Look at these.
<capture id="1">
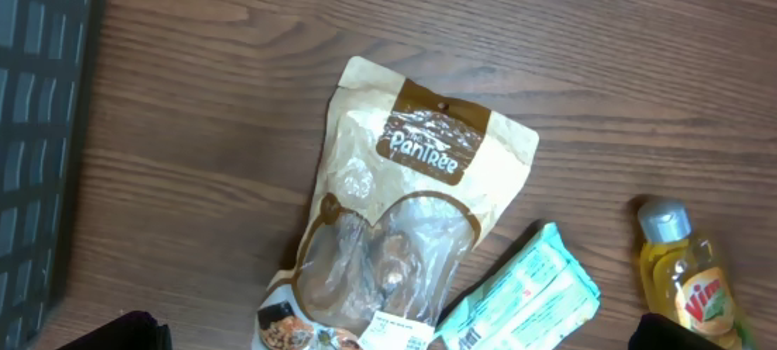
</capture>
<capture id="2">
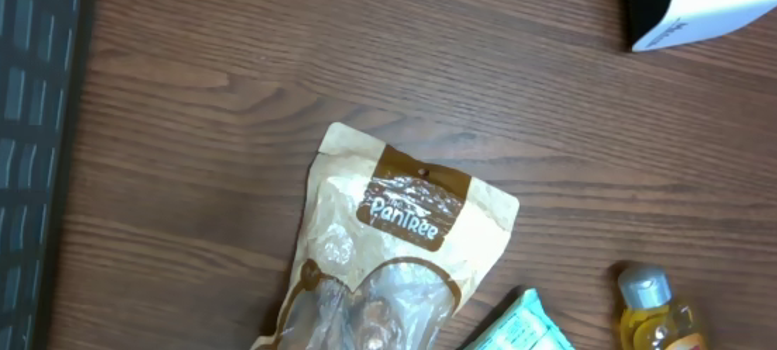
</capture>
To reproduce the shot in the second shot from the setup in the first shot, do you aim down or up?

up

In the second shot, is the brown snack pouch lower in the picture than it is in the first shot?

yes

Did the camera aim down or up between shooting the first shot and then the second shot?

up

